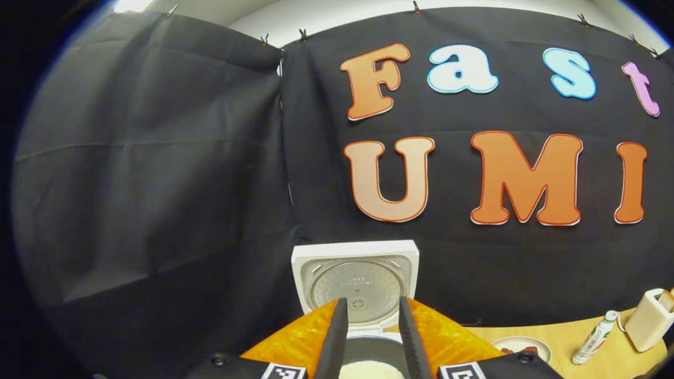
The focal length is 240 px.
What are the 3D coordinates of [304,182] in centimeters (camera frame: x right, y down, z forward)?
(-14.4, -3.5, 104.6)

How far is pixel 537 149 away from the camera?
497 mm

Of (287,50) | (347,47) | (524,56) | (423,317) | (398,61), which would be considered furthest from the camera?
(287,50)

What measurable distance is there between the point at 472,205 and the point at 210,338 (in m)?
0.98

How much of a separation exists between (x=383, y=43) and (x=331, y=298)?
3.237 ft

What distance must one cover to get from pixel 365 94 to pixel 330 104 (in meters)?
0.17

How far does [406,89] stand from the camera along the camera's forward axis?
0.74 metres

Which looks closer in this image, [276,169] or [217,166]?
[217,166]

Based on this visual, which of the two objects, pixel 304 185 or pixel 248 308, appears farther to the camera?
pixel 304 185

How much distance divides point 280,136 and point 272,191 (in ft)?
0.94

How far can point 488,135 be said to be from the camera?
1.908 ft

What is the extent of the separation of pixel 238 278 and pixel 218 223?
0.756ft

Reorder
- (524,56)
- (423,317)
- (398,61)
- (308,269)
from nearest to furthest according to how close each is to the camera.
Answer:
1. (423,317)
2. (308,269)
3. (524,56)
4. (398,61)

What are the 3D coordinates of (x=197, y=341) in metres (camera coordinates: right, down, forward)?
(-0.474, 0.525, 0.519)

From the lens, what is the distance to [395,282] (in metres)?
0.42

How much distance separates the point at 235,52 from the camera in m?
0.81

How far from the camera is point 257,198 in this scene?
2.938 feet

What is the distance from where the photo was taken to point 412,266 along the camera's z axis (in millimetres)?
398

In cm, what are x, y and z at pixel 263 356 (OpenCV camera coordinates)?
(-3.4, 7.8, 7.4)

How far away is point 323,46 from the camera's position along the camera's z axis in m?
0.95

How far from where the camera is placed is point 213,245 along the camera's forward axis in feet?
2.25

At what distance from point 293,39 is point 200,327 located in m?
1.52

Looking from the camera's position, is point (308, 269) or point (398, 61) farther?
point (398, 61)
